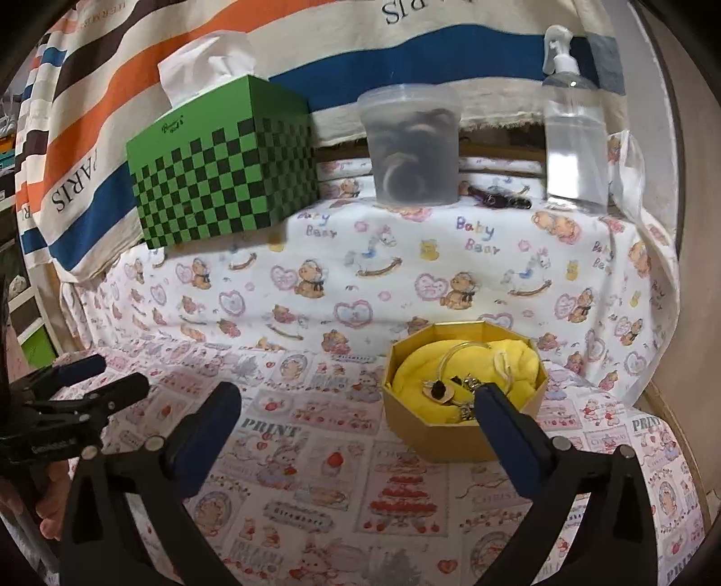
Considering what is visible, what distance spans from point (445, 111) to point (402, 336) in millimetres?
200

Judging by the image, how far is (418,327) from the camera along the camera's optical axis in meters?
0.243

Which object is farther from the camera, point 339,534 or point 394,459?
point 394,459

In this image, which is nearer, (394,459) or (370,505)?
(370,505)

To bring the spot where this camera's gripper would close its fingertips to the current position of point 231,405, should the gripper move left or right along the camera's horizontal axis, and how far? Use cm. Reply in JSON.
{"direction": "left", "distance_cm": 4.8}

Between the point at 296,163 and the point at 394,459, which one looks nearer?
the point at 394,459

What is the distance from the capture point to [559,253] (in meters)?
0.177

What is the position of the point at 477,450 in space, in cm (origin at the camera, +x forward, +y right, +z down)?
(14.1, 7.4, 9.0)

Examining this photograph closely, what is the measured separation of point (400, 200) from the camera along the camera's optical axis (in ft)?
0.705

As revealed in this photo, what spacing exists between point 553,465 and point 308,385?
21.2cm

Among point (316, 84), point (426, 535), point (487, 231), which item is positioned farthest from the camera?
point (316, 84)

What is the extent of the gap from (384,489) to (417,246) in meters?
0.175

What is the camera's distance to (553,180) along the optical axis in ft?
0.670

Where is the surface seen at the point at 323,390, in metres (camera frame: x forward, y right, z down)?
(0.230, -0.030, 0.075)

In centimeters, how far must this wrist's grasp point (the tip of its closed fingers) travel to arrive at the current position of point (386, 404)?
6.5

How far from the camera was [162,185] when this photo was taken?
19.7 cm

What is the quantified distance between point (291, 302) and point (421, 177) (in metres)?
0.160

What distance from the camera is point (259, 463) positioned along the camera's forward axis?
164 millimetres

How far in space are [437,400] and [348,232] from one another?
0.145 metres

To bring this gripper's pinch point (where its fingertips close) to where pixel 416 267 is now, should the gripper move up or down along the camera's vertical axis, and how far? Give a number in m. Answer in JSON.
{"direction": "up", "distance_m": 0.066}

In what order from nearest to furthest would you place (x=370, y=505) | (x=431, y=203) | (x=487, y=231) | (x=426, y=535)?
(x=426, y=535), (x=370, y=505), (x=487, y=231), (x=431, y=203)

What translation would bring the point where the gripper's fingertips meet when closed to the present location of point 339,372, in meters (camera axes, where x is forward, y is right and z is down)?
(0.121, -0.018, 0.026)

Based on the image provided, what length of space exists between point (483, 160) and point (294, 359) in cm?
29.7

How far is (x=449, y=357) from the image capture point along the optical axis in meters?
0.219

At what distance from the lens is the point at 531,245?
18.0cm

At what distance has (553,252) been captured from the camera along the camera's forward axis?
17.8 centimetres

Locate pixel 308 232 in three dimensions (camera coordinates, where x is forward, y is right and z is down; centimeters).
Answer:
(22.2, -4.1, -5.9)
